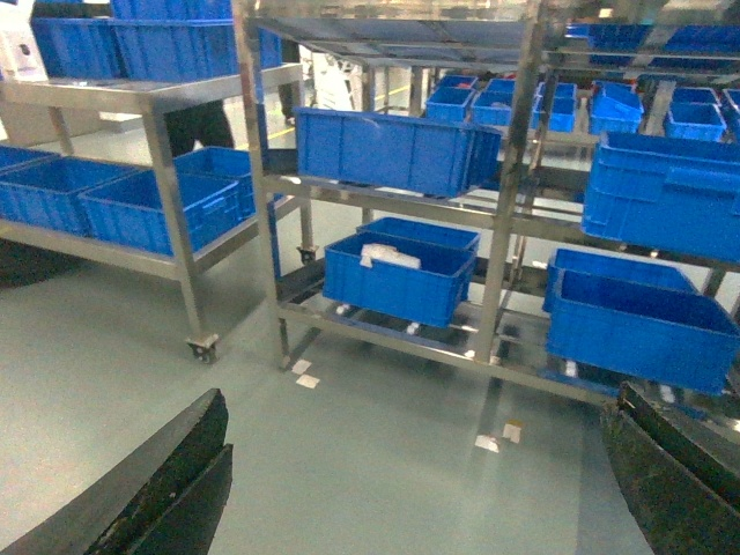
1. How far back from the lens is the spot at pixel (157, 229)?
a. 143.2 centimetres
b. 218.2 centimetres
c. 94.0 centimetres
a
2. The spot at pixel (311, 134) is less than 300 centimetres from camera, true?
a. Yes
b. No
a
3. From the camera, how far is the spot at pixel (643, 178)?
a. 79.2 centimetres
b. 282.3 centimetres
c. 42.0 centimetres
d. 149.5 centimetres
a
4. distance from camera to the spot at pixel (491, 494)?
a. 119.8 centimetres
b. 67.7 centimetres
a
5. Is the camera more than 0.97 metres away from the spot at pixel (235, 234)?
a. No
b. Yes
b
